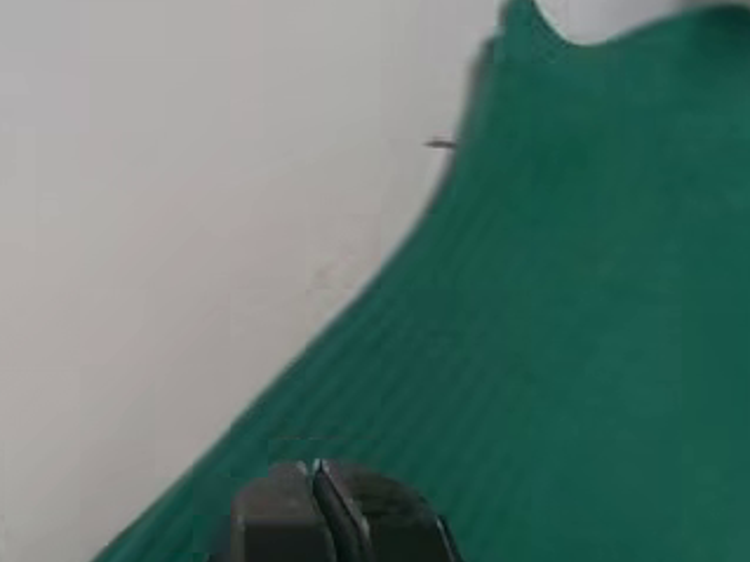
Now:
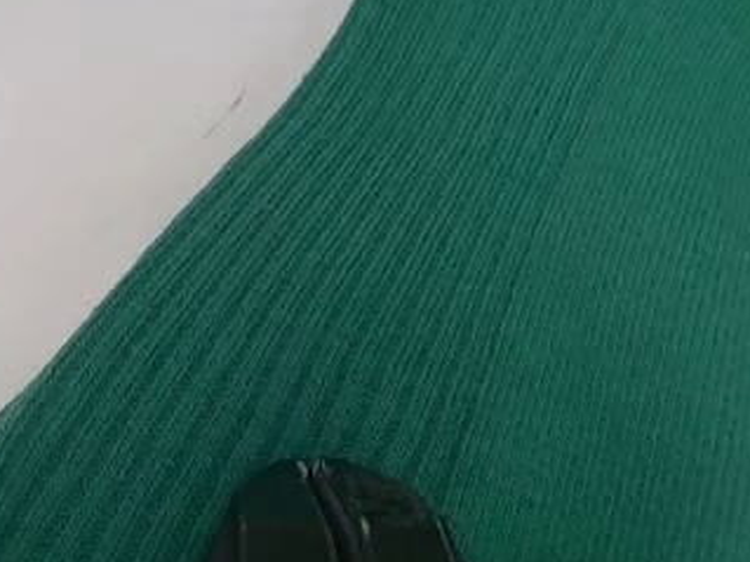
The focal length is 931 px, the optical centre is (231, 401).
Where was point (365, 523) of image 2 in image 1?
on the gripper
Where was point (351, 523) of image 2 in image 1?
on the gripper
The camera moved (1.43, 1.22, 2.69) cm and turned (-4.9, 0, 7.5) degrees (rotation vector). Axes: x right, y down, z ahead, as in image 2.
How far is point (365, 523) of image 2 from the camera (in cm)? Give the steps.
In image 1: it moves with the camera, so can't triangulate
Estimated depth ≈ 7.4 cm
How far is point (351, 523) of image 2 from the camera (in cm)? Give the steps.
In image 1: it moves with the camera, so can't triangulate
Estimated depth ≈ 7.4 cm
